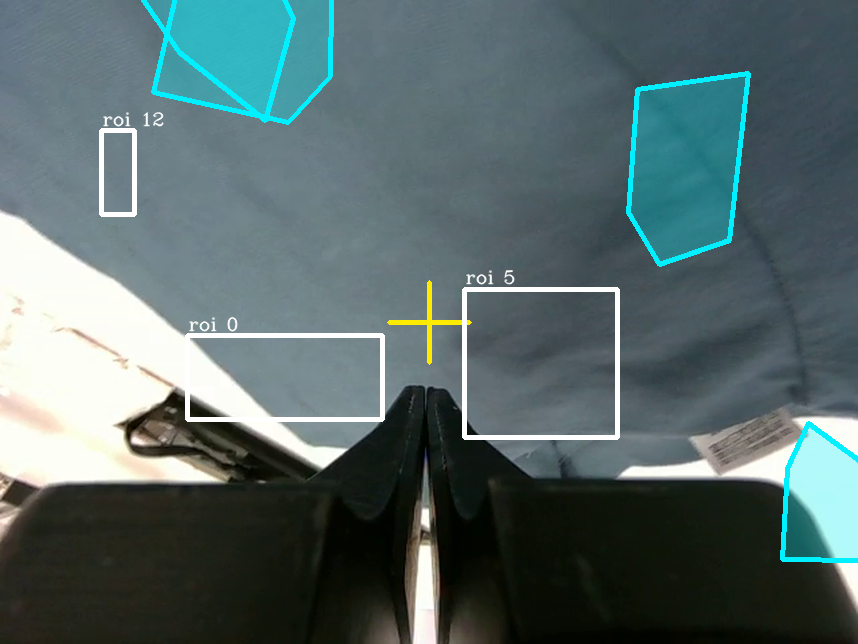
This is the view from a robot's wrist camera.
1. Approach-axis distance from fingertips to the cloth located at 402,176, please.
Estimated 0.023 m.
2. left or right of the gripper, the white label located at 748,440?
The white label located at 748,440? right.
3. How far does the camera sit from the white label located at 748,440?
That's 0.156 m.
